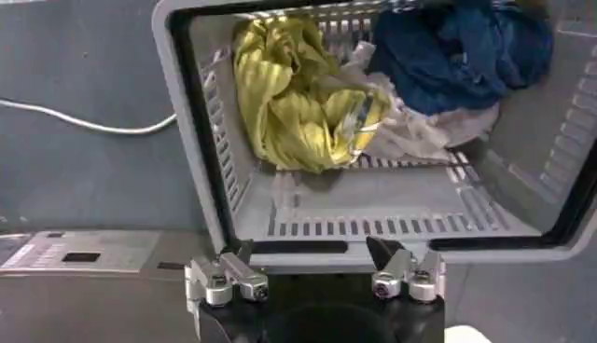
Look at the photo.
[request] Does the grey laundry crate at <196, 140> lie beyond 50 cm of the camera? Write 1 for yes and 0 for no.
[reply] 0
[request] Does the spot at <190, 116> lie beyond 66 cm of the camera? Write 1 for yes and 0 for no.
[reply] 0
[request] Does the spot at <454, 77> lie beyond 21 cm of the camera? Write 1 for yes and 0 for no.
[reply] 1
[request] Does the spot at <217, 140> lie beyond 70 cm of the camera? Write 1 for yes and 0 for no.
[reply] 0
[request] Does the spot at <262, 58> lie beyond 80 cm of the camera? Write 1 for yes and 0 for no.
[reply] 0
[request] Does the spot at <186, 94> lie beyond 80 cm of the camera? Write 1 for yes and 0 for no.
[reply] 0
